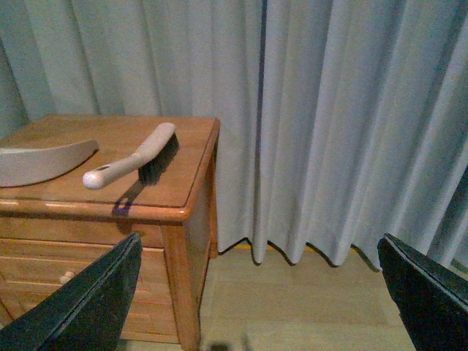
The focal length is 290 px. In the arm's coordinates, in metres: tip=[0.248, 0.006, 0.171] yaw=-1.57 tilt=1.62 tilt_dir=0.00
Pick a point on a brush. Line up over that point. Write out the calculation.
Brush: pixel (128, 161)
Going straight down, the gripper lands: below the image
Offset right in the image: about -0.160 m
Offset up in the image: about 0.295 m
Image right, in the arm's axes = (cos(yaw), sin(yaw)) = (cos(-1.57), sin(-1.57)) = (0.001, -1.000)
Image up, in the arm's axes = (-sin(yaw), cos(yaw)) = (1.000, 0.001)
Move = offset right * image right + offset up * image up = -0.160 * (0.001, -1.000) + 0.295 * (1.000, 0.001) = (0.295, 0.160) m
Target = tip + move = (0.248, 0.006) + (0.295, 0.160) = (0.543, 0.166) m
Distance to move = sqrt(0.295^2 + 0.160^2) = 0.336 m
Lined up before moving (within 0.02 m)? 0.336 >= 0.02, so no
